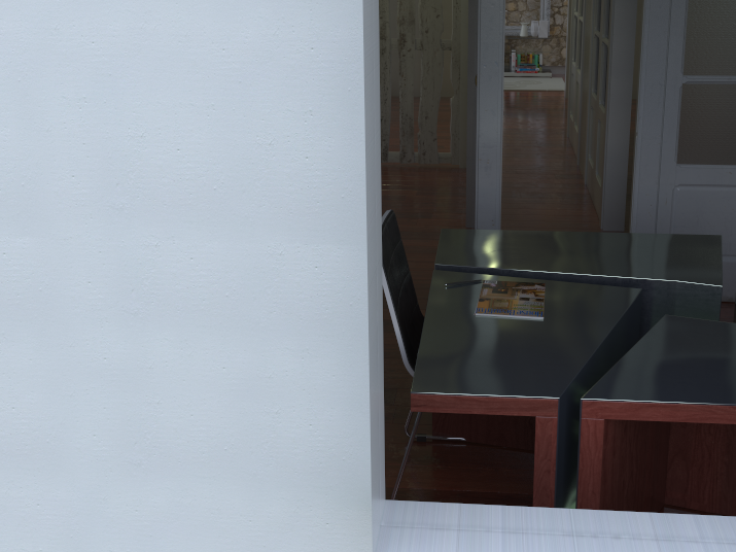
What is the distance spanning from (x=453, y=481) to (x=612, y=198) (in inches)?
121

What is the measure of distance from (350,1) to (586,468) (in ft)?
4.85

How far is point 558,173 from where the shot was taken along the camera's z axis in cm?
730

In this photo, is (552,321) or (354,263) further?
(552,321)

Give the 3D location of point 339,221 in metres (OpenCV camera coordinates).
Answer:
(-0.06, -0.11, 1.79)

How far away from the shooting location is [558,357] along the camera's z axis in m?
2.66

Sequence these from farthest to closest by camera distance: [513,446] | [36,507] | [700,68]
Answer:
[700,68]
[513,446]
[36,507]

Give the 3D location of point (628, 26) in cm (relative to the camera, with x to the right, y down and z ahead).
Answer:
(160, -153, 540)

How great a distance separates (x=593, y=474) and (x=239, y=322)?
3.78 feet

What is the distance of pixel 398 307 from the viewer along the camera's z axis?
298 cm

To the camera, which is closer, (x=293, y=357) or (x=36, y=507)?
(x=293, y=357)

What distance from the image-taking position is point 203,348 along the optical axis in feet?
6.33

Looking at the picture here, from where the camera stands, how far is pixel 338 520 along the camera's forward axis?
2.03m

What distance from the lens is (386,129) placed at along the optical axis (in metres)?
7.53

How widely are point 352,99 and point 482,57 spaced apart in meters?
2.89

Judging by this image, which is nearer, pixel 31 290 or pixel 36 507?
pixel 31 290

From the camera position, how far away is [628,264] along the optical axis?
3382mm

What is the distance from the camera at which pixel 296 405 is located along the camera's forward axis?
1.95 m

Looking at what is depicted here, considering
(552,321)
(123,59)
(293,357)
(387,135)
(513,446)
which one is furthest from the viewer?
(387,135)

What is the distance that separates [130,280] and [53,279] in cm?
16

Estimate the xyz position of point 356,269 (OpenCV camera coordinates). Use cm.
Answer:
(-2, -1, 182)

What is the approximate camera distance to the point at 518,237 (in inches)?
146

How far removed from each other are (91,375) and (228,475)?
1.18ft
